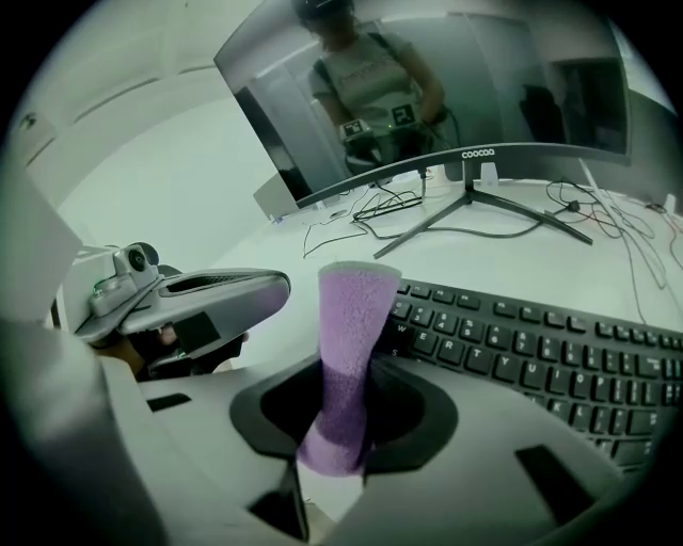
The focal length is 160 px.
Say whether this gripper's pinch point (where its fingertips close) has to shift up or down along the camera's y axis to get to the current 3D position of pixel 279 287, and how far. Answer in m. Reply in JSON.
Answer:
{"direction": "up", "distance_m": 0.043}

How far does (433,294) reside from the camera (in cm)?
12.5

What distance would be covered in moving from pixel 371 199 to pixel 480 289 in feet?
1.47

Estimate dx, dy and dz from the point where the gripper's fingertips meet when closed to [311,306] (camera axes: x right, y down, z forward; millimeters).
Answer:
(-44, -1, 128)

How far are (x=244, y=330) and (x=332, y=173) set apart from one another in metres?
0.25

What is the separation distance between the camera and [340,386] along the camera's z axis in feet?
0.28

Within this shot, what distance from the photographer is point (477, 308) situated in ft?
0.32

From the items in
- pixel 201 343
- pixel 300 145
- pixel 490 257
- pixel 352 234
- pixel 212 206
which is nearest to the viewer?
pixel 201 343

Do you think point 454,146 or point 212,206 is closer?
point 454,146

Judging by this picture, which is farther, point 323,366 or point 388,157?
point 388,157

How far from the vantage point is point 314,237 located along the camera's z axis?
0.46m

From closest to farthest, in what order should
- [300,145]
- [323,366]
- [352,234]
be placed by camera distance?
1. [323,366]
2. [300,145]
3. [352,234]

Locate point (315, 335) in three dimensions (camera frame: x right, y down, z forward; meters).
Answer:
(-0.037, 0.079, 0.192)

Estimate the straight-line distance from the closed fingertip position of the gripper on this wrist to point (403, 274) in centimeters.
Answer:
13.6

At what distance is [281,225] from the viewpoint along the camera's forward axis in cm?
84.5

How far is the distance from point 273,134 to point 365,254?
0.26 meters

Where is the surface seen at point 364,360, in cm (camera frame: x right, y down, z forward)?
(1.2, 5.4, 9.0)

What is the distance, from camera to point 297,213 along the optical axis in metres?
0.89

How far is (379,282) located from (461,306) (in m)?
0.07

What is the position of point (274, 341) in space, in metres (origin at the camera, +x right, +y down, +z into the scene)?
(-0.101, 0.100, 0.210)

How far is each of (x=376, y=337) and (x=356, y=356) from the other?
0.057ft

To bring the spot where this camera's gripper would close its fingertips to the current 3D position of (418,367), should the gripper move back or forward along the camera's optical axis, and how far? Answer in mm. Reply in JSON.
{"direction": "back", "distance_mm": 36}

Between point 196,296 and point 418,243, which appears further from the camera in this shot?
point 418,243

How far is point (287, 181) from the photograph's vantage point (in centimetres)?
26.7

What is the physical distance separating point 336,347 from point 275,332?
17.1 cm

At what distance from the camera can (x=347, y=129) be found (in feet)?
0.59

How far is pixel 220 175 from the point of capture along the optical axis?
4.230 feet
